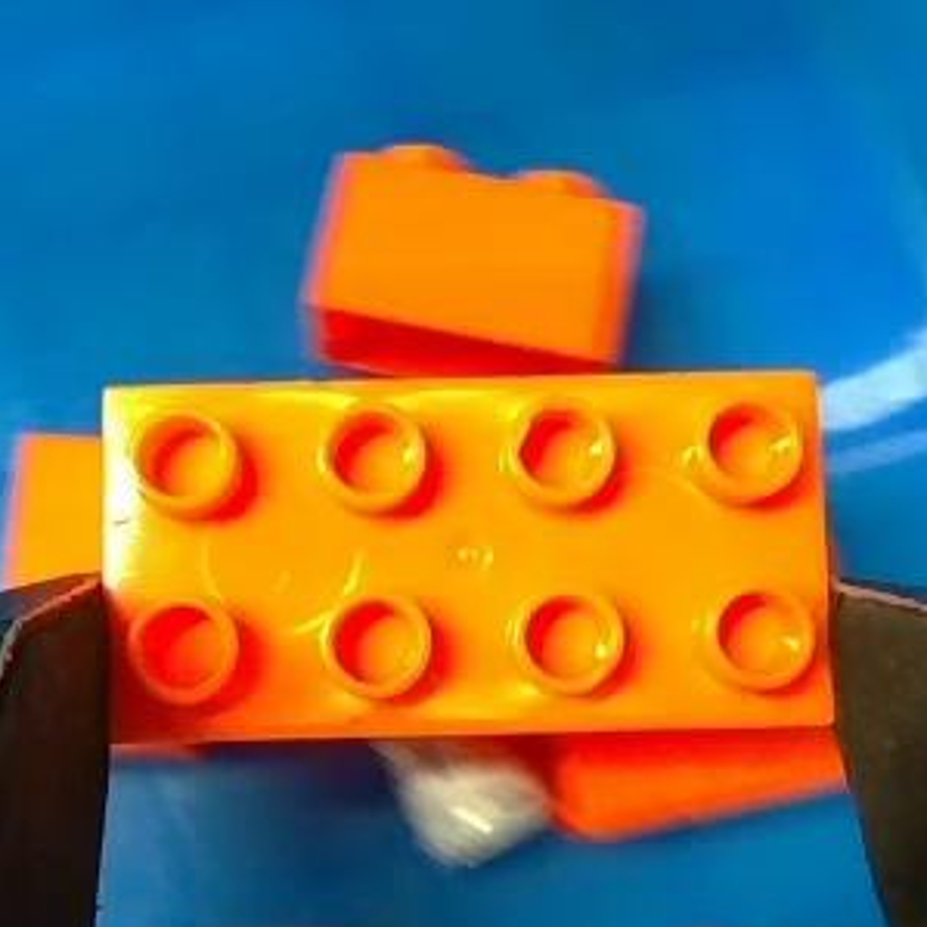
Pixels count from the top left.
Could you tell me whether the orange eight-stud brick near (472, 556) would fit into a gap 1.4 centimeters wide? No.
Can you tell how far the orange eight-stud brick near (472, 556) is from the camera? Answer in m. Looks like 0.100 meters.
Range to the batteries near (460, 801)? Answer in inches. It's about 4.4 inches away.
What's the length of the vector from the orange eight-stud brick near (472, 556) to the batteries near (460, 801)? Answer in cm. Best guess: 2.5 centimeters.
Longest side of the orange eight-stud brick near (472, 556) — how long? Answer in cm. 5.9 centimeters, roughly.
